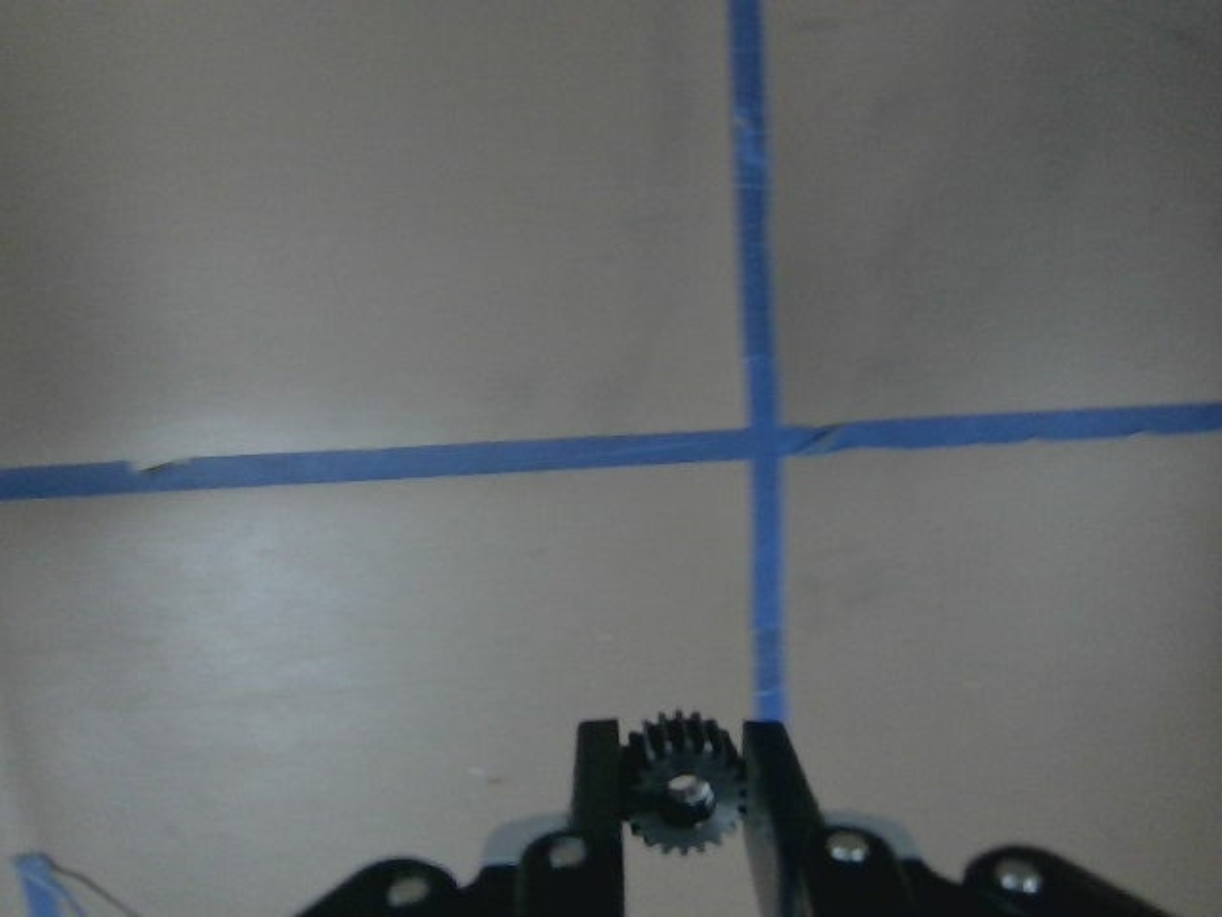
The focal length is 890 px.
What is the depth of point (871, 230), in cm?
26.7
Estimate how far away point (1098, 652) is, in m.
0.304
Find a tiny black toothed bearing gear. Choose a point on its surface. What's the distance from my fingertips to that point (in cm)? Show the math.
Where the fingertips would meet: at (680, 778), depth ≈ 16.0 cm
Tiny black toothed bearing gear: at (684, 784), depth ≈ 14.9 cm
Ahead = object depth − fingertip depth = 14.9 − 16.0 = -1.1 cm
Right of the fingertips ≈ 0.0 cm
Down from the fingertips ≈ -0.3 cm
Distance = √(ahead² + right² + down²) = √((-1.1)² + 0.0² + (-0.3)²) = 1.1 cm
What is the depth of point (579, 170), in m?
0.258
